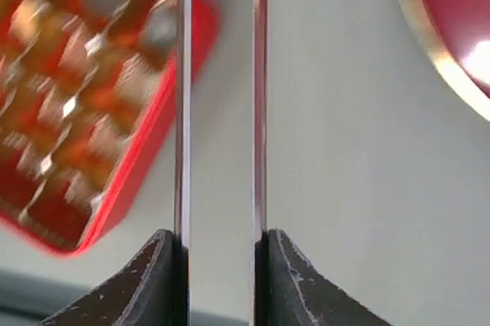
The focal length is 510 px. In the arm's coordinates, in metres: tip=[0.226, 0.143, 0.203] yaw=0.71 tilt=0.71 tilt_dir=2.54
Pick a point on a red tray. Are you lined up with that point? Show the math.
Red tray: pixel (17, 75)
Spot straight below the gripper: (290, 146)
Gap right in the image ≈ -0.183 m
Gap up in the image ≈ 0.044 m
Image right, in the arm's axes = (cos(yaw), sin(yaw)) = (cos(0.71), sin(0.71)) = (0.758, 0.652)
Image up, in the arm's axes = (-sin(yaw), cos(yaw)) = (-0.652, 0.758)
Move = gap right × image right + gap up × image up = -0.183 × (0.758, 0.652) + 0.044 × (-0.652, 0.758) = (-0.167, -0.086) m
Target = tip + move = (0.226, 0.143) + (-0.167, -0.086) = (0.059, 0.057) m
Length of the move = √((-0.167)² + (-0.086)²) = 0.188 m
Lined up (within 0.02 m)? 0.188 ≥ 0.02, so no
